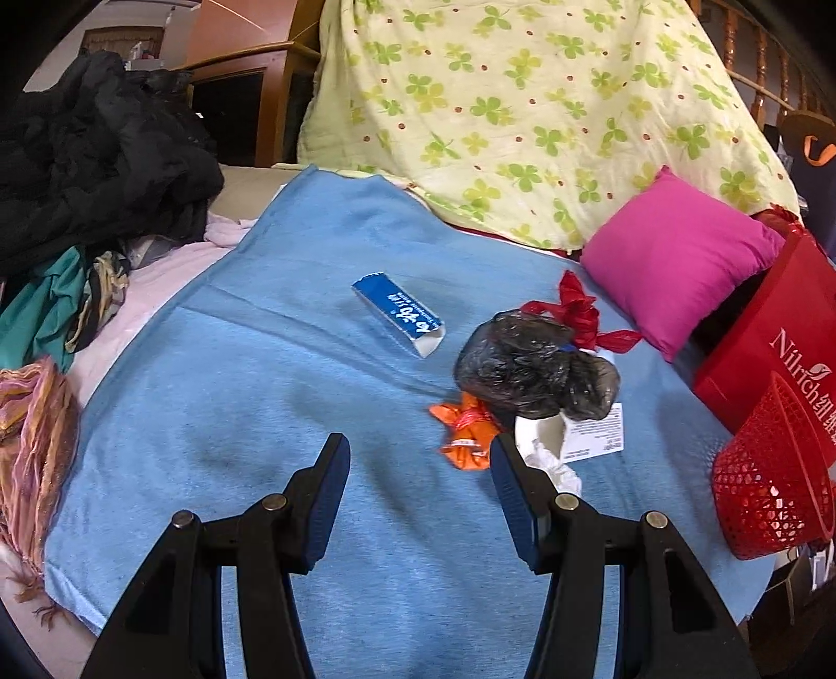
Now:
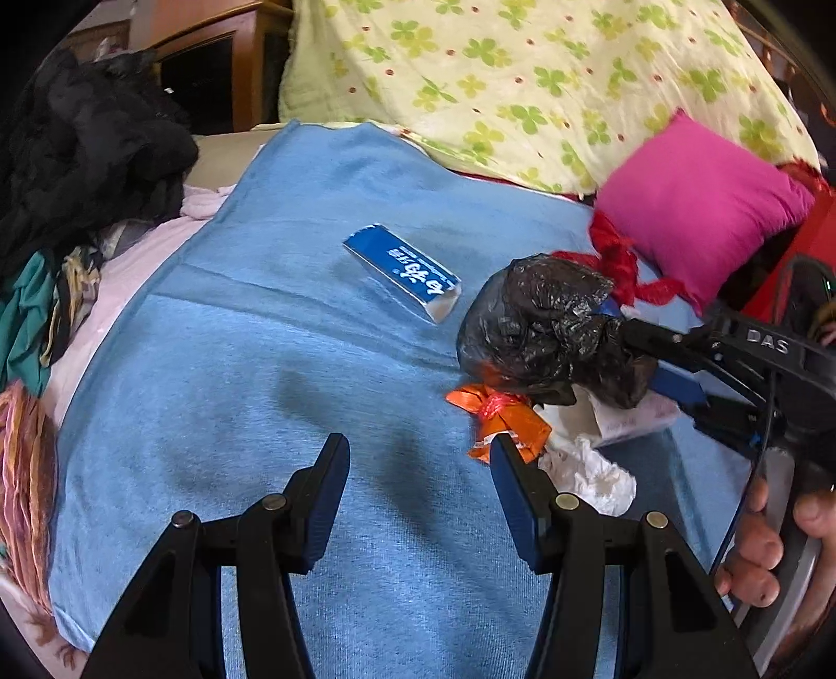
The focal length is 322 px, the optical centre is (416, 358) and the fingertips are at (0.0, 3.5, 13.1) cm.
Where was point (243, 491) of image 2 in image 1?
[257, 470]
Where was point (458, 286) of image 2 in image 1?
[442, 328]
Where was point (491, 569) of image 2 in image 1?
[470, 568]
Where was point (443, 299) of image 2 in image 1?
[429, 337]
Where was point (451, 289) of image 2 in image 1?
[436, 329]
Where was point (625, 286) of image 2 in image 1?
[586, 336]
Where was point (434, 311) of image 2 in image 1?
[421, 347]
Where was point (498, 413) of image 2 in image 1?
[467, 426]
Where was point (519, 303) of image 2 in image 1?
[505, 342]
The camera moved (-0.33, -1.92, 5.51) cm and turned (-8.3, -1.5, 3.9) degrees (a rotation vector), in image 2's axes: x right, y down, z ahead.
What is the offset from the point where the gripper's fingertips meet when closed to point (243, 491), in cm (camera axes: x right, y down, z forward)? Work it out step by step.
Match in image 1: (257, 470)
Lens distortion: large, but it has little effect on this depth
Without the rotation = (257, 470) rotated by (8.3, 1.5, -3.9) degrees = (279, 428)
Disparity in y = 428 - 491 = -63 px
Pixels from centre = 428 - 358 = 70 px
Depth = (focal length · move down - pixels from centre · move ahead) / disparity = (322 · (-1.92) - 70 · 5.51) / (-63) = (-618.24 - 385.7) / (-63) = -1003.94 / (-63) = 15.9 cm
Right of the camera ≈ -10.3 cm
Down from the camera ≈ 7.9 cm
From the fingertips = (right, down, depth) - fingertips = (-10.3, 7.9, 15.9) - (0.0, 3.5, 13.1) = (-10.3, 4.4, 2.8) cm
If I closed now, would that point be between the fingertips? no
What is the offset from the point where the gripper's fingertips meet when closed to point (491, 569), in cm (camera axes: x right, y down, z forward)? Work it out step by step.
Match in image 1: (470, 568)
Lens distortion: too large to triangulate
Depth by eye ≈ 14.2 cm
Right of the camera ≈ 4.0 cm
Down from the camera ≈ 11.4 cm
From the fingertips = (right, down, depth) - fingertips = (4.0, 11.4, 14.2) - (0.0, 3.5, 13.1) = (4.0, 7.9, 1.1) cm
If I closed now, would that point be between the fingertips? no
